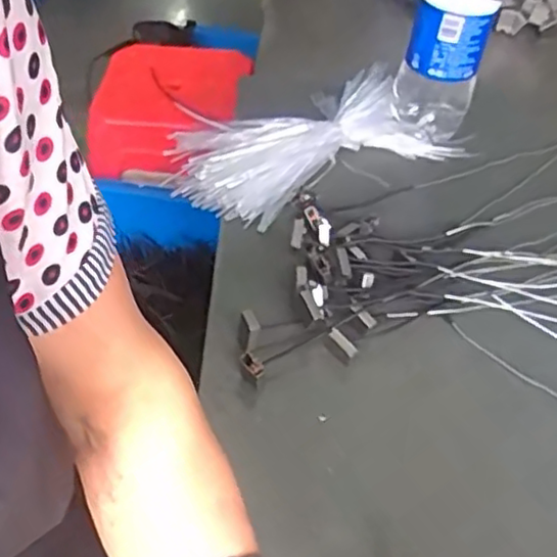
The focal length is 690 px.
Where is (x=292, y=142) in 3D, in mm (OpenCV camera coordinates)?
(18, -181, 916)

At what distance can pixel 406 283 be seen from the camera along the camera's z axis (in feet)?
2.58

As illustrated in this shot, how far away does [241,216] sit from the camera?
2.792 feet

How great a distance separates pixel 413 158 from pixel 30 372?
80.0 cm

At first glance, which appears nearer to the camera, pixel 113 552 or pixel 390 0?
pixel 113 552

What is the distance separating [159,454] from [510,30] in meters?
1.20

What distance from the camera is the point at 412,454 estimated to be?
61.5cm

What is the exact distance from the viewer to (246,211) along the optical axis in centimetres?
85.3

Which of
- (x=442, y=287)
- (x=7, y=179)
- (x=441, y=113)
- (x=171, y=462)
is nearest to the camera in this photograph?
(x=7, y=179)

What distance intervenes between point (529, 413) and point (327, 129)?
1.486 ft

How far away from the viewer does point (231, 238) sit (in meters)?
0.83

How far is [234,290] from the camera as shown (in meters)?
0.76

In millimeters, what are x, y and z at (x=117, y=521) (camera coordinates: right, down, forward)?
(-89, 134, 374)

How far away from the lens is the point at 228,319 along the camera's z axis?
72.7 cm

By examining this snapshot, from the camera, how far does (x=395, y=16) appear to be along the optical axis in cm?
138.6

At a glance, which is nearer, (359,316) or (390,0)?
(359,316)

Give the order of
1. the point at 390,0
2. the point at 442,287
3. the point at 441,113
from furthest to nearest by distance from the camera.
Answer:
1. the point at 390,0
2. the point at 441,113
3. the point at 442,287

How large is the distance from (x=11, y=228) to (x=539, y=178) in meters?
0.91

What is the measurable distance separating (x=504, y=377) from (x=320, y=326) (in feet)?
0.62

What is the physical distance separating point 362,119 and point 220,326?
0.43 metres

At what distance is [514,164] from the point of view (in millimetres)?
1035

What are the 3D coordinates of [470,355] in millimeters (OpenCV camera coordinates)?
(196, 78, 717)

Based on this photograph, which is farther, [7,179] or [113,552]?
[113,552]
